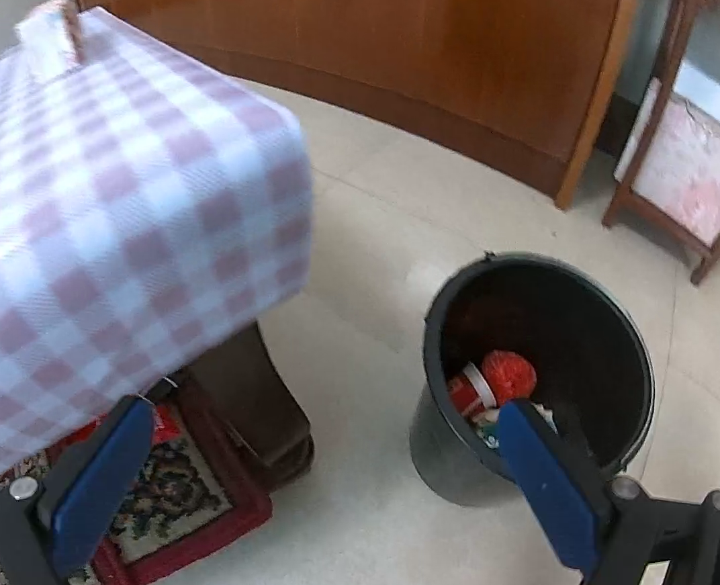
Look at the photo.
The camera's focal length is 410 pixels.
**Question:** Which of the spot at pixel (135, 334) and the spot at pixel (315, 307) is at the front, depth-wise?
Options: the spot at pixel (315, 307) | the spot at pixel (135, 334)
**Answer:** the spot at pixel (135, 334)

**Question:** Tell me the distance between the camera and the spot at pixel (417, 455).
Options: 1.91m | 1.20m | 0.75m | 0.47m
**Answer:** 0.47m

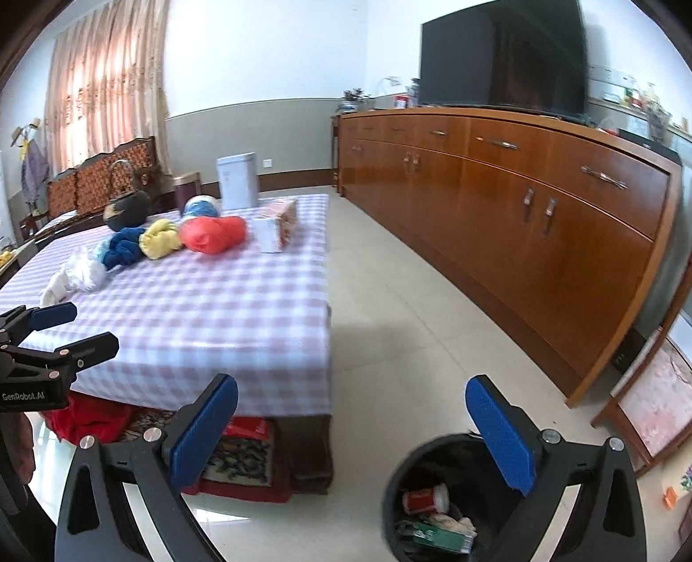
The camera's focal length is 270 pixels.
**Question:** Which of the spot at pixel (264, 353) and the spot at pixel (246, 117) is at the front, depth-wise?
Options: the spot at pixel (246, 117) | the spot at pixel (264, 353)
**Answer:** the spot at pixel (264, 353)

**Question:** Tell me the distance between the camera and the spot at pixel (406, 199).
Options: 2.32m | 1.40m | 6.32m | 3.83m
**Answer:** 1.40m

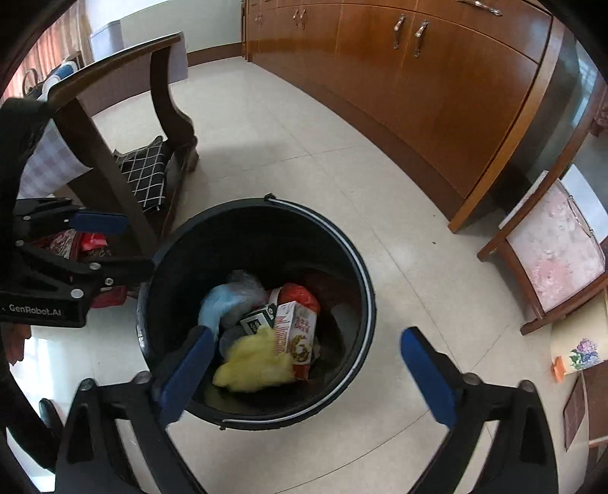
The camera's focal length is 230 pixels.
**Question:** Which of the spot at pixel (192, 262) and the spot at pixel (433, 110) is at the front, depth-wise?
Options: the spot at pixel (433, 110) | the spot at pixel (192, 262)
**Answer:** the spot at pixel (192, 262)

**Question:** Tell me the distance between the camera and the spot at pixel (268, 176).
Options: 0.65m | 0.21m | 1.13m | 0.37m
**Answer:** 0.65m

